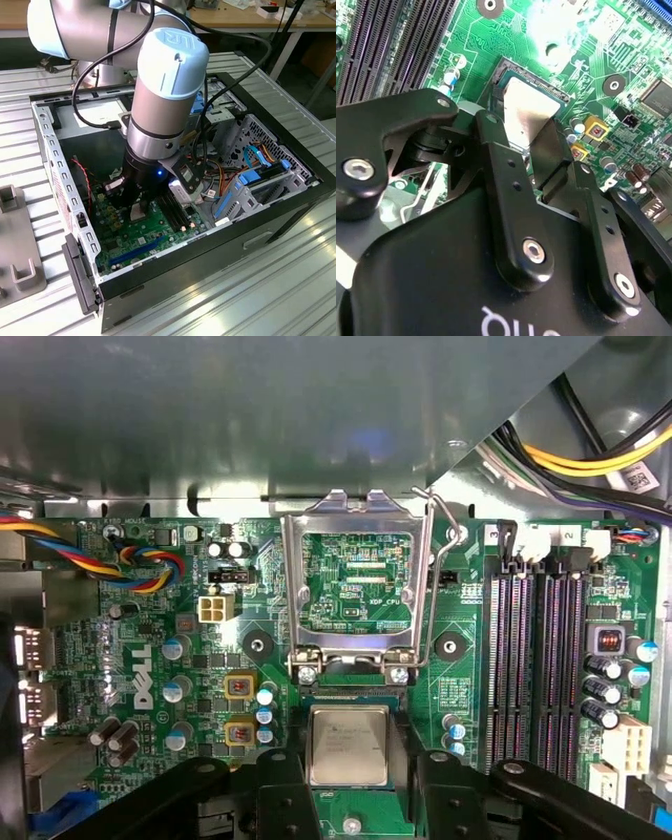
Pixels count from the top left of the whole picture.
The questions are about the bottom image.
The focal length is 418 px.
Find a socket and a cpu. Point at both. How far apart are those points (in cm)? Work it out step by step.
Socket: pixel (348, 696), depth ≈ 16.0 cm
Cpu: pixel (348, 744), depth ≈ 15.8 cm
Gap in the image plane ≈ 1.8 cm
Depth gap = 16.0 - 15.8 = 0.2 cm
Total distance = √(gap in the image plane² + depth gap²) = √(1.8² + 0.2²) = 1.8 cm
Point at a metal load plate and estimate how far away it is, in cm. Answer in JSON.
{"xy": [357, 521], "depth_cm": 13.3}
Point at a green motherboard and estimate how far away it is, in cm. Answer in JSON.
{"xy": [136, 650], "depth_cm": 16.4}
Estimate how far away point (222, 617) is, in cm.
15.4
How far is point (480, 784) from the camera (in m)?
0.108
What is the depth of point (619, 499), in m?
0.149
